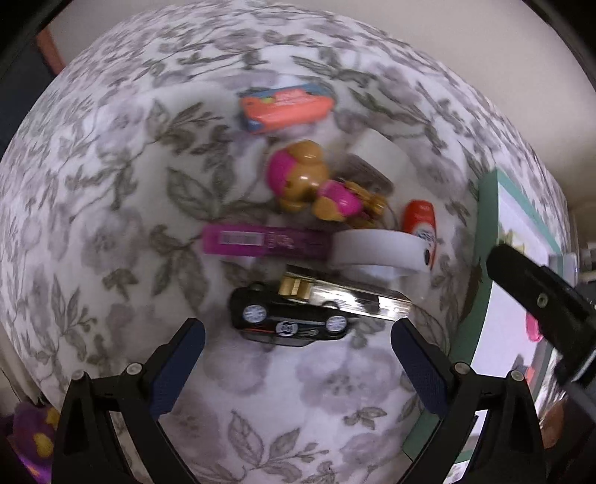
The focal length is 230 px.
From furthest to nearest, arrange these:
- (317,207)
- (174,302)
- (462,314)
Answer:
(462,314), (174,302), (317,207)

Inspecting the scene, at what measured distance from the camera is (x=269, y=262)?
147 millimetres

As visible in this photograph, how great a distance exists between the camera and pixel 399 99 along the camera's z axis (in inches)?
7.36

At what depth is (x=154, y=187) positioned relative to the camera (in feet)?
0.474

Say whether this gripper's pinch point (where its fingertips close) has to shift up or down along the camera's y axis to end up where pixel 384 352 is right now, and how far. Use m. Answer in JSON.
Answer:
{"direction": "down", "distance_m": 0.035}

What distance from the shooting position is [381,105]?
0.596ft

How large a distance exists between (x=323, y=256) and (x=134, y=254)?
134 mm

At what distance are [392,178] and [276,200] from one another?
8.0 centimetres

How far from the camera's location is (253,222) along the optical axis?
0.150 m

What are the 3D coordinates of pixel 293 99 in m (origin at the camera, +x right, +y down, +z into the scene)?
(-0.003, -0.121, 0.148)

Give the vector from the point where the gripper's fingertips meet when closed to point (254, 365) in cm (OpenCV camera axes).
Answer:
(-2.7, 3.6, 0.5)

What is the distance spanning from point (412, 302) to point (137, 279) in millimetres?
202

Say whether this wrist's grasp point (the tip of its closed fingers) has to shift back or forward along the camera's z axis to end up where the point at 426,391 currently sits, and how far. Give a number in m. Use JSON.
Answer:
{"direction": "back", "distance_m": 0.062}

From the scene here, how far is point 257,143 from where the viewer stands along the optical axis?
160 millimetres

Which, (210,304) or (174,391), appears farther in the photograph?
(210,304)

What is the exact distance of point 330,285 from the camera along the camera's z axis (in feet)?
0.403

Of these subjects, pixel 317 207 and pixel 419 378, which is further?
pixel 317 207

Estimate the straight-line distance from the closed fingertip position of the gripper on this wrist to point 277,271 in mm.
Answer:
32

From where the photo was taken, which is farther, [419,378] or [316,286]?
[316,286]

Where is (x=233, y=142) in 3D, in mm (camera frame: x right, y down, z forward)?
(-49, -88, 157)

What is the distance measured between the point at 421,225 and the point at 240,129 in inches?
6.14

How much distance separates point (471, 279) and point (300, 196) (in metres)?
0.167

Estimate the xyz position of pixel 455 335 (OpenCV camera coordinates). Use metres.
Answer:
(0.136, 0.069, 0.153)

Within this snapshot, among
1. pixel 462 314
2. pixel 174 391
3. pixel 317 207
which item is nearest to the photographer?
pixel 174 391

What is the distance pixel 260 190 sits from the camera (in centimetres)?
15.4

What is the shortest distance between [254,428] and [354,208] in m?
0.162

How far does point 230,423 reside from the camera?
0.411 ft
